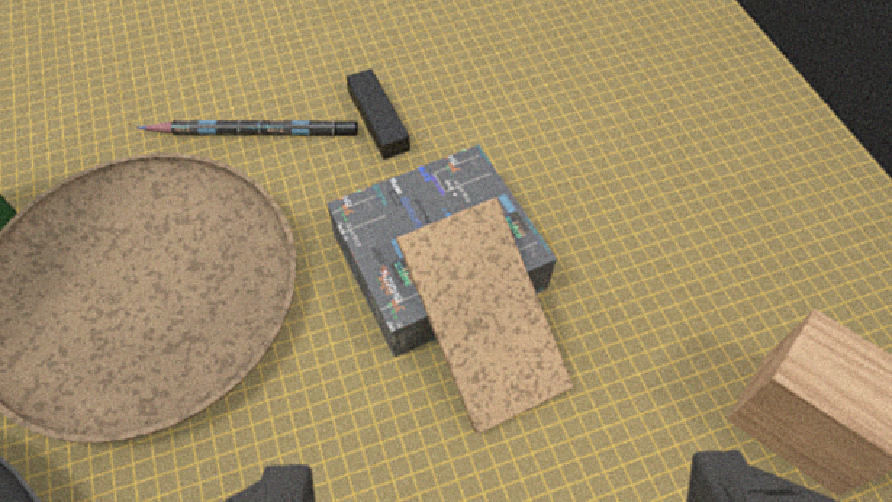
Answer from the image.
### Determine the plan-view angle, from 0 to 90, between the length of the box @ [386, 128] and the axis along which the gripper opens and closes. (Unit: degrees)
67

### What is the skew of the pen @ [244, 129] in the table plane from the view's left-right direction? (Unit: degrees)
0

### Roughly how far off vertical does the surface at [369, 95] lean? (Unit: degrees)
90

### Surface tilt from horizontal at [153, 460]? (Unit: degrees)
0

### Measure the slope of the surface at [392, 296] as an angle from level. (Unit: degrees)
0

